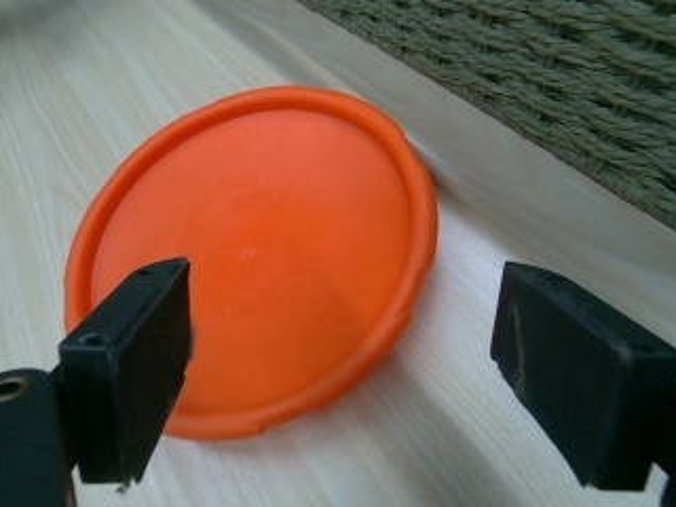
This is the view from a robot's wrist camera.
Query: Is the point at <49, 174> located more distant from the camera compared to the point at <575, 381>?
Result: Yes
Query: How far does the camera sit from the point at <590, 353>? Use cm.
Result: About 7.5 centimetres
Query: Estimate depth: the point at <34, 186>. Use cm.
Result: About 24.8 centimetres
